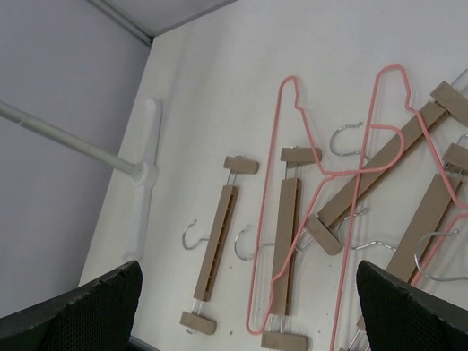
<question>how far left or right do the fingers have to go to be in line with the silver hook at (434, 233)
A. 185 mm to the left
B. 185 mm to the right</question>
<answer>B</answer>
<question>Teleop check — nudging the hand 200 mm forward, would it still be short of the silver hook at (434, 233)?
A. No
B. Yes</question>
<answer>A</answer>
